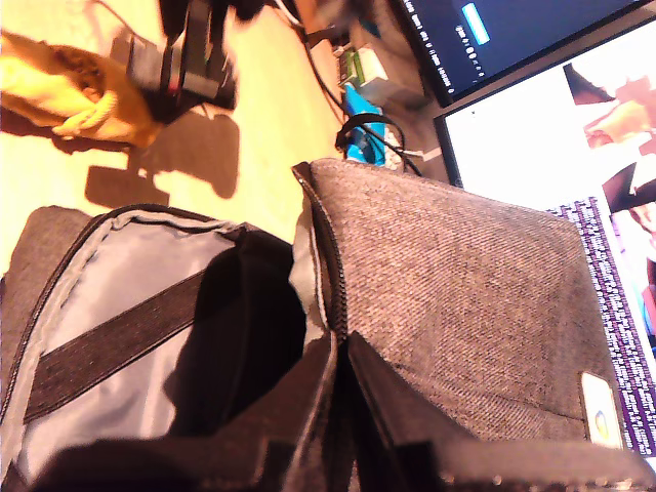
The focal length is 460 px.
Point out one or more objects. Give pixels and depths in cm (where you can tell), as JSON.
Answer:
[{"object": "socks", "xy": [72, 83], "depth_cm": 31.8}, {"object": "backpack", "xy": [461, 278]}]

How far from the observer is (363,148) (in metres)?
0.628

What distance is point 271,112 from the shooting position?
1.762ft

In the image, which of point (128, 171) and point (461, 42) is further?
point (461, 42)

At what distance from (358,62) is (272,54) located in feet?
0.434

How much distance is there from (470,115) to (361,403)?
1.814ft

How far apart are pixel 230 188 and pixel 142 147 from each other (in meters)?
0.095

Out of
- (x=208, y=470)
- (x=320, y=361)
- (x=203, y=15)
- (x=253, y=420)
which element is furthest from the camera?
(x=203, y=15)

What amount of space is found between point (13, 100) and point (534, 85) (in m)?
0.511

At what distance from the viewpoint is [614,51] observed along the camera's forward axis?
0.495 metres

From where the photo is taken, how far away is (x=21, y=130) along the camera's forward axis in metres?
0.330

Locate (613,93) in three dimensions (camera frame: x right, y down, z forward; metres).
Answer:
(0.297, -0.165, 0.497)

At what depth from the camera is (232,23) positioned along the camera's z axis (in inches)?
20.80

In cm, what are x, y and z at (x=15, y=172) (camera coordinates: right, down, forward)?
(-21.9, -5.2, 32.0)

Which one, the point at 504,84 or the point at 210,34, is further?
the point at 504,84

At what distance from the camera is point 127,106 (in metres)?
0.347

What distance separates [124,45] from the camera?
0.414 m

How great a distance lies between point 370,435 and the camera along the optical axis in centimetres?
9.3
